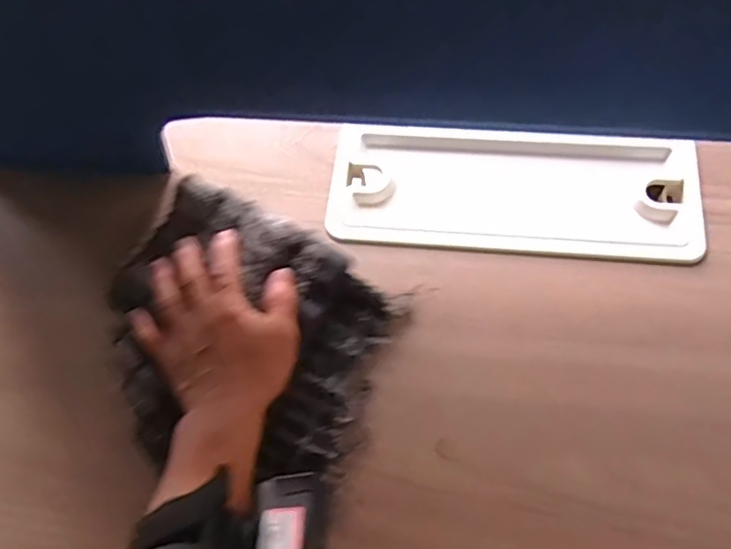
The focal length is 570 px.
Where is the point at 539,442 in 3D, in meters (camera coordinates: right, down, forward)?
(0.116, 0.112, 0.373)

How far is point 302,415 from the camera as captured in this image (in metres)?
0.391

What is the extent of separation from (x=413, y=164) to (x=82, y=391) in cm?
30.4

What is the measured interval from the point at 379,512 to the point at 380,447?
40mm

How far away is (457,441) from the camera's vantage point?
37.8 cm

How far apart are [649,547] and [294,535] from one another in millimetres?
224

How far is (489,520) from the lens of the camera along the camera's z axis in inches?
14.27

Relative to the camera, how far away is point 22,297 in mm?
462

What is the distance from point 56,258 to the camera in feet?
1.577

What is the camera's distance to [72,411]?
41.8 centimetres

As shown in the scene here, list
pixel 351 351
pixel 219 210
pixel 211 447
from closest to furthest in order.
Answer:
pixel 211 447 → pixel 351 351 → pixel 219 210

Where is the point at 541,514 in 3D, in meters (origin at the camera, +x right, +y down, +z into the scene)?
(0.113, 0.154, 0.359)

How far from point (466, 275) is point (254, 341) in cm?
16.0

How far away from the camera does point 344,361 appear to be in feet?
1.314

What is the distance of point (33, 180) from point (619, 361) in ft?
1.621

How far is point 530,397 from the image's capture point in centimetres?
38.3

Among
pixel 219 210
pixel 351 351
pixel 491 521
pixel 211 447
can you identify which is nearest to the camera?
pixel 211 447

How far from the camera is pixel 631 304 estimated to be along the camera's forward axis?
0.396 metres

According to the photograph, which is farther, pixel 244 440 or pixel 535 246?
pixel 535 246

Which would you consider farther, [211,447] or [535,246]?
[535,246]

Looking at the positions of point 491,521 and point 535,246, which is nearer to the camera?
point 491,521

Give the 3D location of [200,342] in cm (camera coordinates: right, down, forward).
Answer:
(-11.0, 4.5, 38.6)

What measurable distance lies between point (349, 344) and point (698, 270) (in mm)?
258
